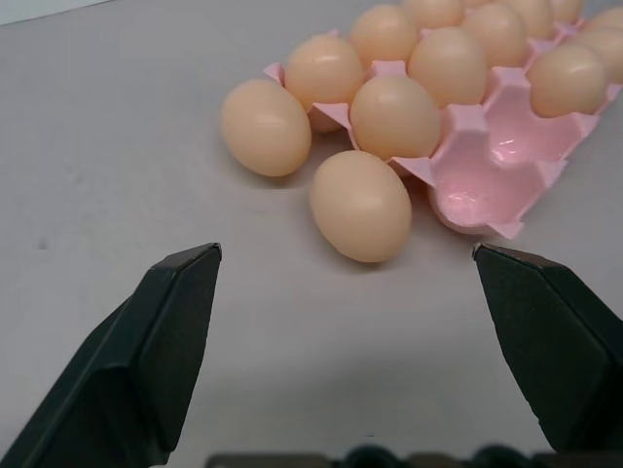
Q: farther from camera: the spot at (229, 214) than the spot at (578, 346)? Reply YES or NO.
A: YES.
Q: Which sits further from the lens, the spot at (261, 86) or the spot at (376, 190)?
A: The spot at (261, 86).
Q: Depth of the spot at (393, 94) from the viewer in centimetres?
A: Roughly 15.8 cm.
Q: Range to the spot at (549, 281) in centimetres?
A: Roughly 7.3 cm.
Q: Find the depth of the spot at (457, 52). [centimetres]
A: Roughly 18.0 cm.
